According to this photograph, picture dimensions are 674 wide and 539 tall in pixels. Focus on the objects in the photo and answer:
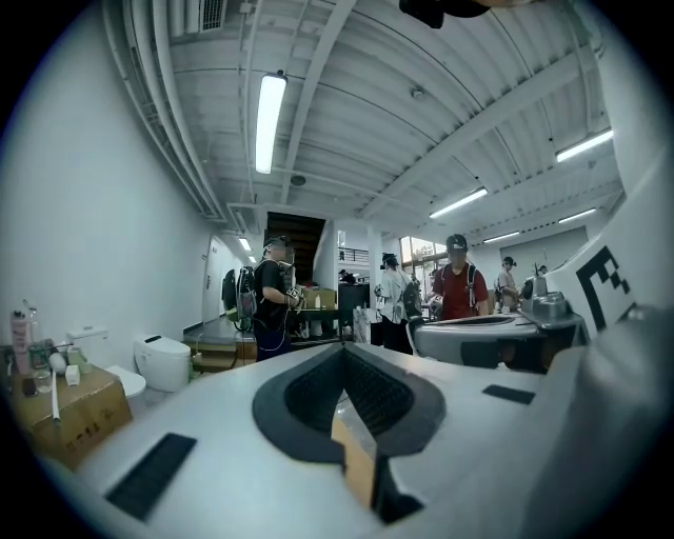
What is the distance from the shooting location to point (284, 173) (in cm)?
200.2

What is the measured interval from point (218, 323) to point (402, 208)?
4.99 metres

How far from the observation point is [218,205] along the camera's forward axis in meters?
2.23

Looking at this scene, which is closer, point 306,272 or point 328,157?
point 328,157

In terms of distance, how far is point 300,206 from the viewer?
110.04 inches

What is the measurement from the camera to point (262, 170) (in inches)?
63.05

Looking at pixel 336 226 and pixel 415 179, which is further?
pixel 336 226

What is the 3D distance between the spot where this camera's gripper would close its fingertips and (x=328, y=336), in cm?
268.8

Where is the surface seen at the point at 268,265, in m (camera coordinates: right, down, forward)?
(-0.585, -0.009, 1.225)

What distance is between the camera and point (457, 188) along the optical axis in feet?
7.57

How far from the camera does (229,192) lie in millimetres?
2390

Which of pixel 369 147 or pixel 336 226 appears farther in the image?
pixel 336 226

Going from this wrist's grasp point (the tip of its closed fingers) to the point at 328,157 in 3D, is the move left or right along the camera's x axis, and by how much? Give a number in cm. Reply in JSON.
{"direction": "left", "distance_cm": 16.9}

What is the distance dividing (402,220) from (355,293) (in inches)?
84.60

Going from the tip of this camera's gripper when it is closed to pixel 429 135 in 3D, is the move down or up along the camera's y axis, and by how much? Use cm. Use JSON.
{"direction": "up", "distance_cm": 160.9}

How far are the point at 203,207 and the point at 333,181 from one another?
240.8 centimetres

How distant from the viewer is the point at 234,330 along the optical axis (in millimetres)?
2762

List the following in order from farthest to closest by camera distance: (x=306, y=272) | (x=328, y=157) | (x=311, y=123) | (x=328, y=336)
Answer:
1. (x=306, y=272)
2. (x=328, y=336)
3. (x=328, y=157)
4. (x=311, y=123)

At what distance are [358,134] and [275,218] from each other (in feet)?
7.60

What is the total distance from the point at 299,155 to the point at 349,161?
0.67m

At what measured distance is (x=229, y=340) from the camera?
2.13 meters

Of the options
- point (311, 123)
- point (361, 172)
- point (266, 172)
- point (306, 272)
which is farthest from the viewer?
point (306, 272)

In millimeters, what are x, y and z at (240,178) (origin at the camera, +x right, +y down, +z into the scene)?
(-1589, -1416, 2108)

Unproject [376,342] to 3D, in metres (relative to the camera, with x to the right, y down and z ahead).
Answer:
(0.606, 1.268, 2.473)

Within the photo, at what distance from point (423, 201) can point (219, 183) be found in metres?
3.77

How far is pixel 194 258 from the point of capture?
2.35 meters

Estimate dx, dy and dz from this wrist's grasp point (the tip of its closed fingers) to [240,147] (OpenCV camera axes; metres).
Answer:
(-1.271, -1.568, 1.433)
